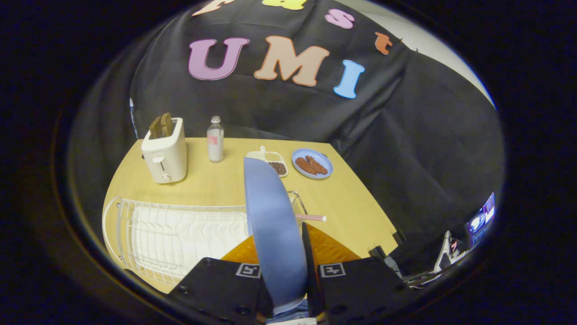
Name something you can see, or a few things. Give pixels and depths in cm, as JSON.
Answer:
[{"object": "toaster", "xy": [165, 151], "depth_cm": 29.9}, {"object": "plate", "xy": [275, 235], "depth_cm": 7.5}, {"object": "bottle", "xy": [215, 139], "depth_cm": 47.0}, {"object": "pink-patterned handle", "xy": [311, 218], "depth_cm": 29.8}, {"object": "table", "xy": [352, 207], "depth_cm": 55.0}, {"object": "dish rack", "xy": [180, 235], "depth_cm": 25.5}]

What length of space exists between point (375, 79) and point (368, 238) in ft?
3.527

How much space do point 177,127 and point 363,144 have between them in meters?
1.266

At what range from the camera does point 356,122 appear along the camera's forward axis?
102.9 cm

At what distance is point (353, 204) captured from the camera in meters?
0.567

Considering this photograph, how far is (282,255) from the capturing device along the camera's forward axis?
0.066m

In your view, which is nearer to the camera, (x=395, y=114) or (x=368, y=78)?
(x=368, y=78)

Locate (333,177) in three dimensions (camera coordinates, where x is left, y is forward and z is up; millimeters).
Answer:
(-214, 677, -78)

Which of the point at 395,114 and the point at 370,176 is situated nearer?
the point at 395,114

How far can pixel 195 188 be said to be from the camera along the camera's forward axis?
0.417m

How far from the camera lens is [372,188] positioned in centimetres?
104.9

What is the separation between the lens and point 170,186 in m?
0.377

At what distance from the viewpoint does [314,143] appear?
3.019ft

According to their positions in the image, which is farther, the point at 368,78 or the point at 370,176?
the point at 370,176

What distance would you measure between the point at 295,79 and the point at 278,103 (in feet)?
0.608

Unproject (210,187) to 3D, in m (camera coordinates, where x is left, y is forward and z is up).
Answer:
(0.262, 0.442, -0.095)

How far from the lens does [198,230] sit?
0.950ft

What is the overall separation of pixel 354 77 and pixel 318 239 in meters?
0.997
